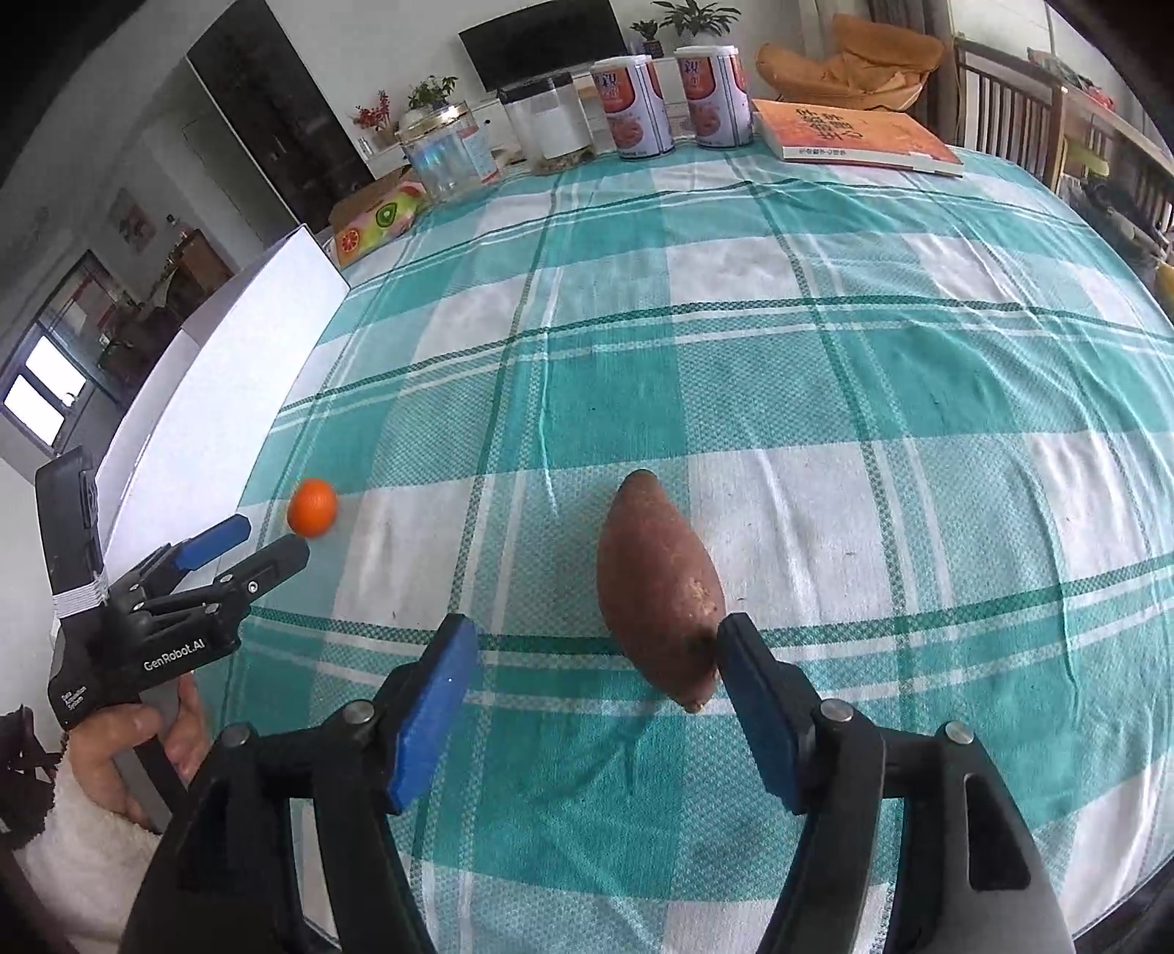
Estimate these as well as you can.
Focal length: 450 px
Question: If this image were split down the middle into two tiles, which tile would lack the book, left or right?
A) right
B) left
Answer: B

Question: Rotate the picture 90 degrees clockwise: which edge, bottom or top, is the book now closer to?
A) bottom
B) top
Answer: A

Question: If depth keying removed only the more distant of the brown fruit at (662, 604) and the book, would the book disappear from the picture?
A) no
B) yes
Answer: B

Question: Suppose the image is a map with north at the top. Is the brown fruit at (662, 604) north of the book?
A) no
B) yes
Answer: A

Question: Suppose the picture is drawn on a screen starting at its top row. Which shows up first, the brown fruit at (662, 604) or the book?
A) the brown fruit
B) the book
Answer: B

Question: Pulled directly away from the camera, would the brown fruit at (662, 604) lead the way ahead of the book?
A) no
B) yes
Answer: A

